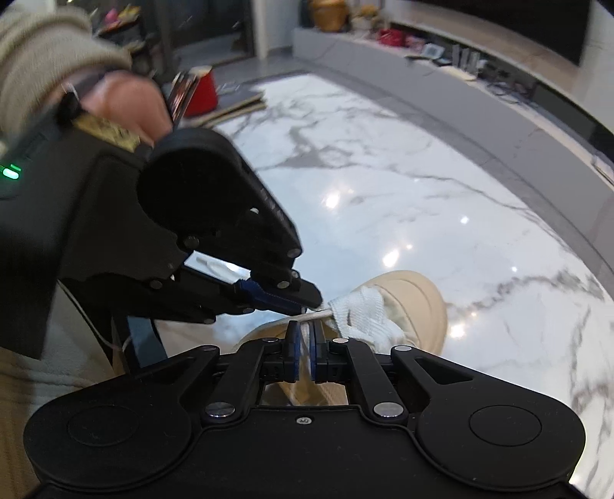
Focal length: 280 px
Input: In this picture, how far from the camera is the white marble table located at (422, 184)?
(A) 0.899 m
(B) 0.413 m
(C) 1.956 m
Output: B
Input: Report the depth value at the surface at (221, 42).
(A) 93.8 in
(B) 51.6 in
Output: A
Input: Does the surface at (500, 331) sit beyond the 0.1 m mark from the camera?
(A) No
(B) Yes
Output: B
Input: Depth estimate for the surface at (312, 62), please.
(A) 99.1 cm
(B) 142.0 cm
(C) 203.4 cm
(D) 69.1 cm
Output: C
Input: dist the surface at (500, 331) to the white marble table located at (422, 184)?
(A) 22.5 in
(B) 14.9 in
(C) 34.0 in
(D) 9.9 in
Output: D
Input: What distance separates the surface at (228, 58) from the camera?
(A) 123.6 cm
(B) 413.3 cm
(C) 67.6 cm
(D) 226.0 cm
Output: D
